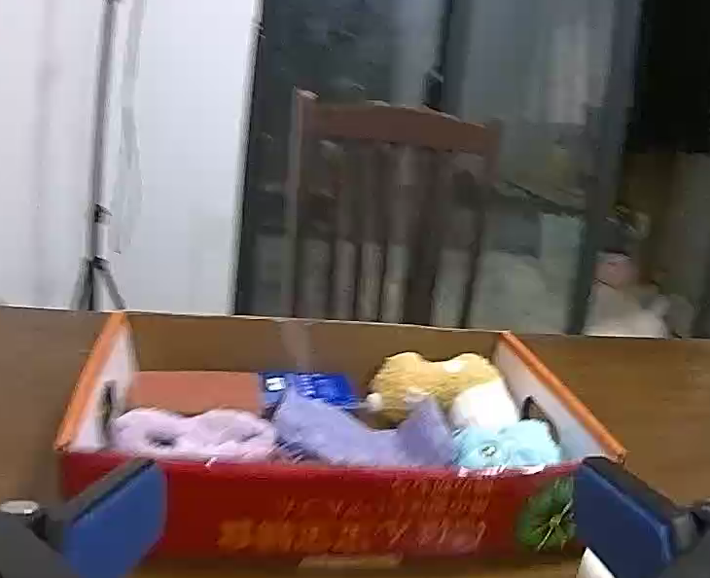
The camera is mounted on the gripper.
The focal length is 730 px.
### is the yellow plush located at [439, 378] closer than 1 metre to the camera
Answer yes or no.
yes

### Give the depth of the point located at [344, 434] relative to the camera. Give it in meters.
0.48 metres from the camera.

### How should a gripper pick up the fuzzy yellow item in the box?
Close the jaws gently around its soft body and lift it straight up clear of the box walls.

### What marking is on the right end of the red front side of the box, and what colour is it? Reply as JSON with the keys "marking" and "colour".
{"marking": "leafy plant picture", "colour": "green"}

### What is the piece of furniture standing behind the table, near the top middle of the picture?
A wooden chair

